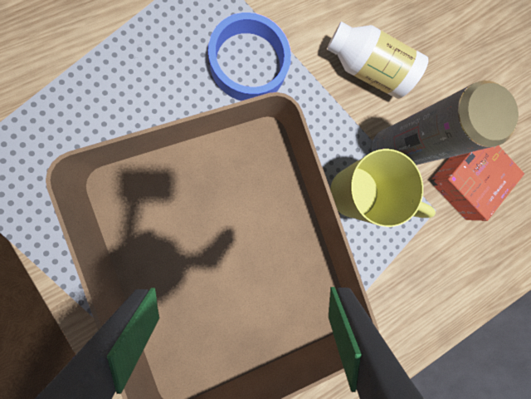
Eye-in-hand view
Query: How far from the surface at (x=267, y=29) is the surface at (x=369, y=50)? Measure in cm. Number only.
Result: 12
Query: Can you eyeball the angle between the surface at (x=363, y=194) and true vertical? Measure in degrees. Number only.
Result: 90
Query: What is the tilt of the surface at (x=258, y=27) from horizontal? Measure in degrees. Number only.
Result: 90
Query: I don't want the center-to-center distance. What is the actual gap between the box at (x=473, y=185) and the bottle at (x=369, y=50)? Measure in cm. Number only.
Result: 11
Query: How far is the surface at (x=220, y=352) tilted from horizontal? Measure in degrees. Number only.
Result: 0
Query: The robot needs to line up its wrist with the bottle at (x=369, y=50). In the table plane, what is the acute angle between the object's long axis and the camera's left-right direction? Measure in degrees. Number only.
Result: 24
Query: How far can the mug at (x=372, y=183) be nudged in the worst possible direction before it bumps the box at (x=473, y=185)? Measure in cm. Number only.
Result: 5
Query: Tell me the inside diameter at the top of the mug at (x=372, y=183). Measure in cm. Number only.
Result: 7
